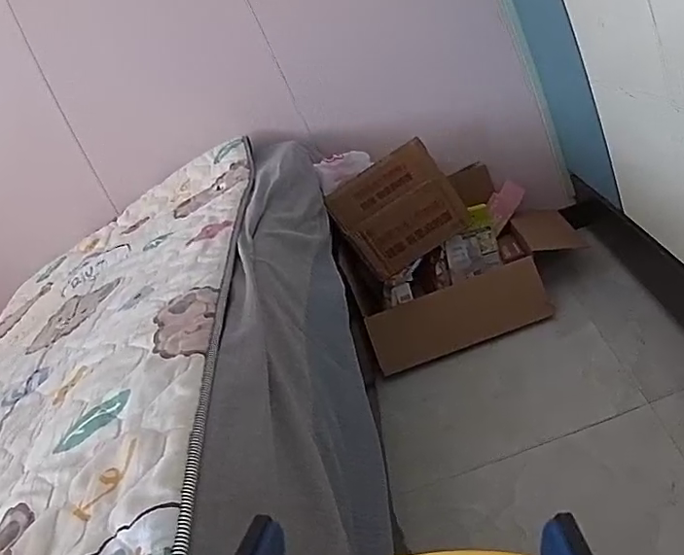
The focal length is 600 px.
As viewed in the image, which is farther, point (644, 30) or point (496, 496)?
point (496, 496)

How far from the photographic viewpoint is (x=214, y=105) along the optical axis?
1.558 meters

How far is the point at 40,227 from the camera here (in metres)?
1.696

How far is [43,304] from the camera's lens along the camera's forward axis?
1.300m

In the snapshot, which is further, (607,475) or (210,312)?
(607,475)

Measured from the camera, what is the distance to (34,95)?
152.1 cm

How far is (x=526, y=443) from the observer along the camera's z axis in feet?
3.475

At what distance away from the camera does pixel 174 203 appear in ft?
4.832

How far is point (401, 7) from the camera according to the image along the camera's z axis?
144.1 cm

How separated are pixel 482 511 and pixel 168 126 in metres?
1.264

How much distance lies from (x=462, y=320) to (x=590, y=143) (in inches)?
20.69

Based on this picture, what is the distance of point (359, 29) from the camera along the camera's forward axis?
146.8 cm

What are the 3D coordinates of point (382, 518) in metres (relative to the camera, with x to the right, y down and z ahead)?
(0.049, 0.309, 0.723)

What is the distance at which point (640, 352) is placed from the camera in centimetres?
112.8

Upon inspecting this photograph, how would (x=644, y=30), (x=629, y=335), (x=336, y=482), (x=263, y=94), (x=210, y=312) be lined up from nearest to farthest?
(x=336, y=482)
(x=210, y=312)
(x=644, y=30)
(x=629, y=335)
(x=263, y=94)

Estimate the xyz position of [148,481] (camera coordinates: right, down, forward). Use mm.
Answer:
(-154, 152, 427)

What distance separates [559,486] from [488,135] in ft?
3.272

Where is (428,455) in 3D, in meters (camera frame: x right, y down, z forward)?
(0.171, 0.353, 1.144)

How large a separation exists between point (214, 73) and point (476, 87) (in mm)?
694

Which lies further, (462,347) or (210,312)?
(462,347)

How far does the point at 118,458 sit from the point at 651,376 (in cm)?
98.8

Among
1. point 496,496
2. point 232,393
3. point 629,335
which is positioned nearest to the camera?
point 232,393

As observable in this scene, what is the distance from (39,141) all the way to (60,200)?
0.196 meters
